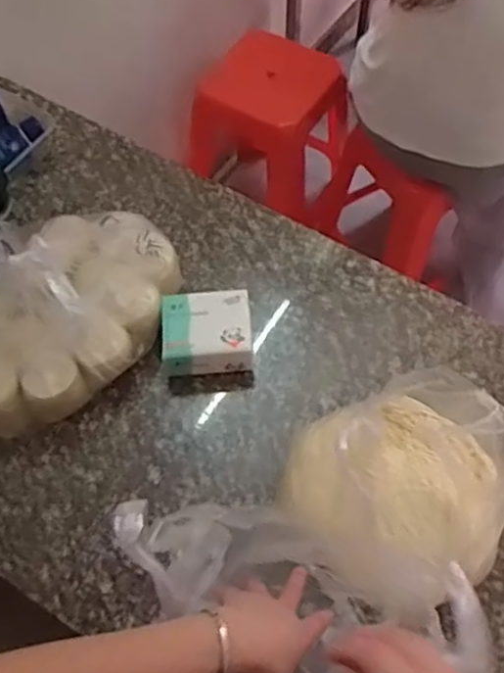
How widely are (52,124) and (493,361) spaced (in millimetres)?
751

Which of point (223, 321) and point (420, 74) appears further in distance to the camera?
point (420, 74)

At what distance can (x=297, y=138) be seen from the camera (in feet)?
5.23

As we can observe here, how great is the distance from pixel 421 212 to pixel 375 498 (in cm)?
91.9

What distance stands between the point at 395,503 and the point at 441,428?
110 mm

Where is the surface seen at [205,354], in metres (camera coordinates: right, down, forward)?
(-0.057, 0.021, 0.828)

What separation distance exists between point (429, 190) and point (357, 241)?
37.6 cm

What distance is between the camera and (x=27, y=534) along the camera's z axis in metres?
0.78

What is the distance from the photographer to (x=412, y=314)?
907 millimetres

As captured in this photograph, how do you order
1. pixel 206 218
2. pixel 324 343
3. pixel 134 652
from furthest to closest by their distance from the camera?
pixel 206 218
pixel 324 343
pixel 134 652

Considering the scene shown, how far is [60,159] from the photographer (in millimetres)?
1059

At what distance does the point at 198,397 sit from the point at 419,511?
307 millimetres

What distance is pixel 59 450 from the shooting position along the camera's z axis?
82.4cm

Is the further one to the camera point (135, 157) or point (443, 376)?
point (135, 157)

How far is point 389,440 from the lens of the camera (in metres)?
0.75

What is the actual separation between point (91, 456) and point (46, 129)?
1.746 feet

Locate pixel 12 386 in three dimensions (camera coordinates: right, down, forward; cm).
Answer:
(-27.8, 5.8, 79.2)

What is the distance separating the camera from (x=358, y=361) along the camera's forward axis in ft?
2.85

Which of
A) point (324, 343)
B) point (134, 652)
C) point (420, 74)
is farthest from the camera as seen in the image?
point (420, 74)

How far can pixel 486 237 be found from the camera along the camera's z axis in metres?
1.44

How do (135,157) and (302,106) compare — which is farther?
(302,106)

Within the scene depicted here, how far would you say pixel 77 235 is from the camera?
867 millimetres

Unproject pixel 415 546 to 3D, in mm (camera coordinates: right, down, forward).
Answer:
(164, 210, 676)
